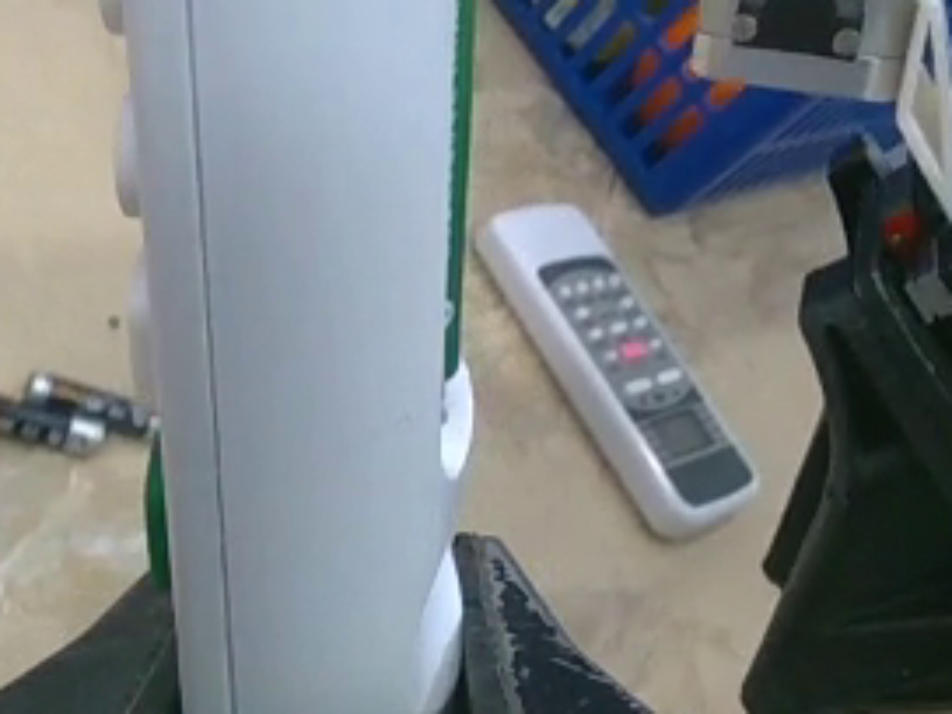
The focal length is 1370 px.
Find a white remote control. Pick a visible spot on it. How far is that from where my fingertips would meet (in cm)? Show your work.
Where the fingertips would meet: pixel (349, 566), depth ≈ 14.8 cm
White remote control: pixel (649, 414), depth ≈ 47.5 cm
Forward = object depth - fingertip depth = 47.5 - 14.8 = 32.7 cm
Right of the fingertips ≈ 8.6 cm
Down from the fingertips ≈ 0.2 cm
Straight-line distance = sqrt(forward^2 + right^2 + down^2) = sqrt(32.7^2 + 8.6^2 + 0.2^2) = 33.8 cm
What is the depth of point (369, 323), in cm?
8.1
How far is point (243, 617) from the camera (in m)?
0.089
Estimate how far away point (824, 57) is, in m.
0.263
